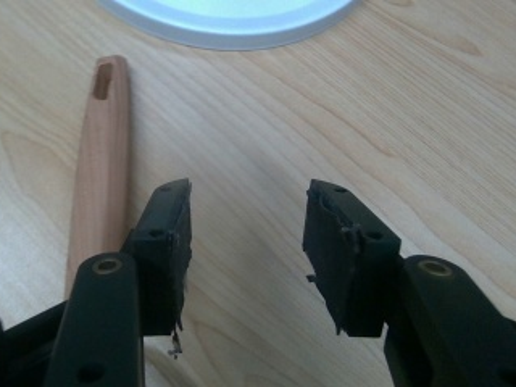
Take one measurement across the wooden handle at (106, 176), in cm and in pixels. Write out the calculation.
True size ≈ 2.2 cm
Opposite edges: (77, 174), (128, 179)
Size in the image = √((128 - 77)² + (179 - 174)²) = 51 px
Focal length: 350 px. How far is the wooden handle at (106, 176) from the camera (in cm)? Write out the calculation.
Depth = focal length × true size / size in the image = 350 × 2.2 / 51 = 15.1 cm
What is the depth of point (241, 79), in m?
0.188
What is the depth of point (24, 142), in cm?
16.7
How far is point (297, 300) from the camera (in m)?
0.159
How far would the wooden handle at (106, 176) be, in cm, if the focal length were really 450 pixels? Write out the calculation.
Depth = focal length × true size / size in the image = 450 × 2.2 / 51 = 19.4 cm
